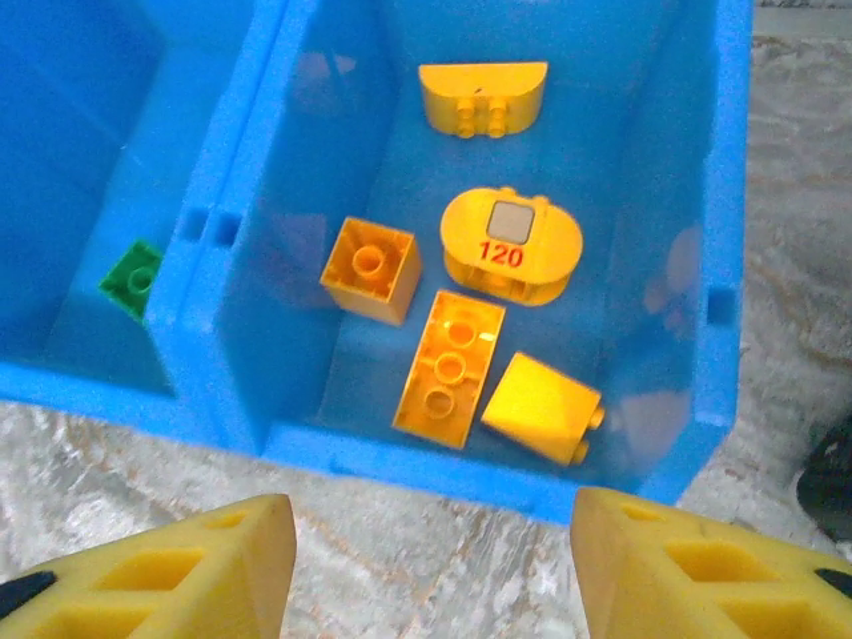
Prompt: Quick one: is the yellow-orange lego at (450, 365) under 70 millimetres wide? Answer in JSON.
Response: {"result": true}

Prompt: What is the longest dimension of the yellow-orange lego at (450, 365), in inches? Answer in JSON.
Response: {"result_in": 2.5}

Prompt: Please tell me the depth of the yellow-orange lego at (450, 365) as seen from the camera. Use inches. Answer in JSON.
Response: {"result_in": 9.0}

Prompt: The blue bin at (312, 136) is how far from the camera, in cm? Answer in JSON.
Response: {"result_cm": 19.2}

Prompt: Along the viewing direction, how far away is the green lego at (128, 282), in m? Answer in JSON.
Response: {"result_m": 0.257}

